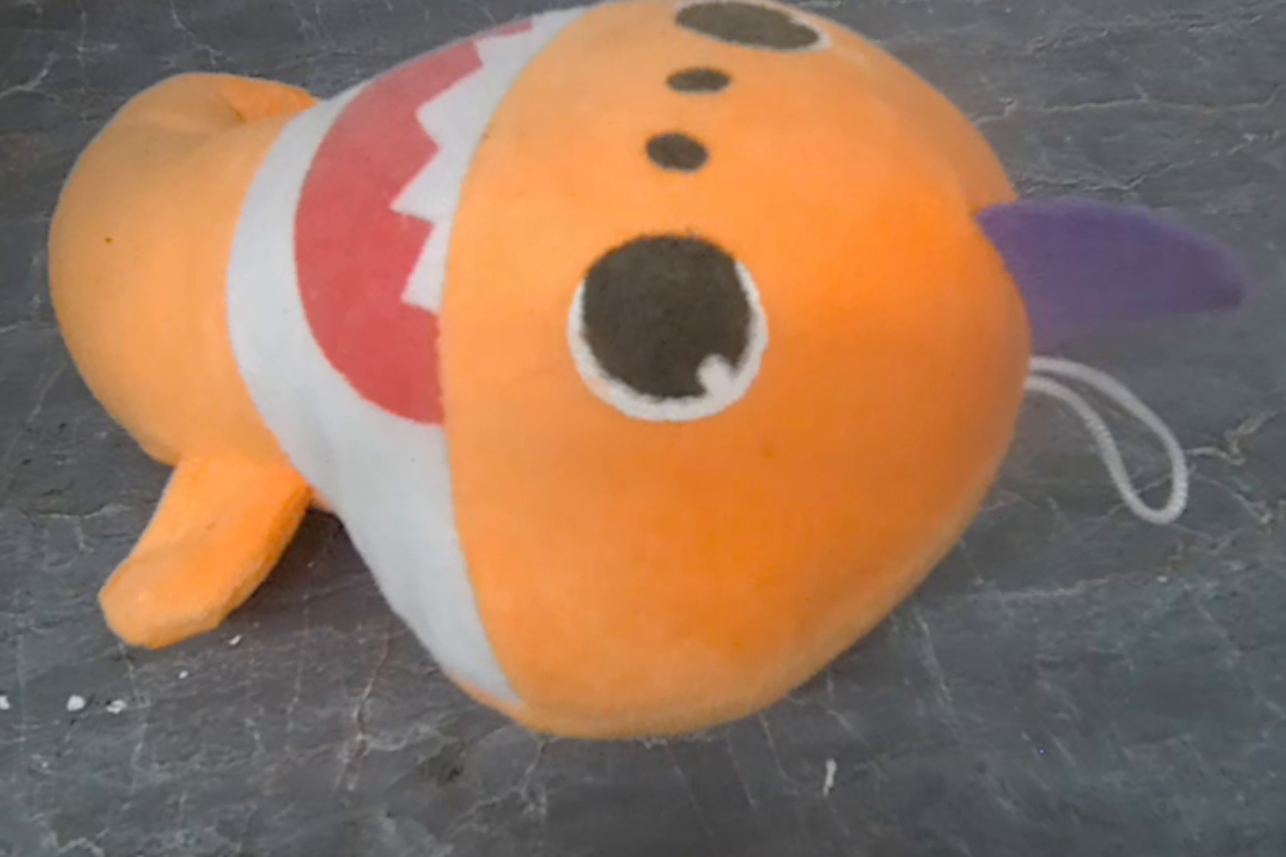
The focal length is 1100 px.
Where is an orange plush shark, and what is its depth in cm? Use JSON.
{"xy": [608, 301], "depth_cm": 13.7}
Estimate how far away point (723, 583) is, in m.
0.140
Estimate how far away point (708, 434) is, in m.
0.135
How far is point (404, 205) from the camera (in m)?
0.152
